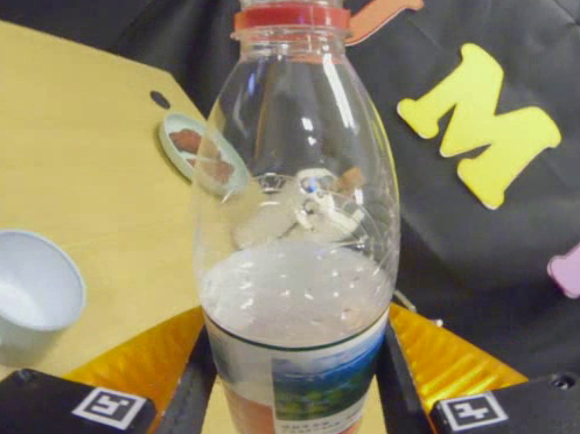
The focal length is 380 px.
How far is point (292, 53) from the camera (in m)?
0.095
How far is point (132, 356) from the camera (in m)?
0.099
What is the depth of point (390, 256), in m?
0.106
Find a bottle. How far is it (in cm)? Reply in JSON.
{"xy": [293, 179], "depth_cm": 9.2}
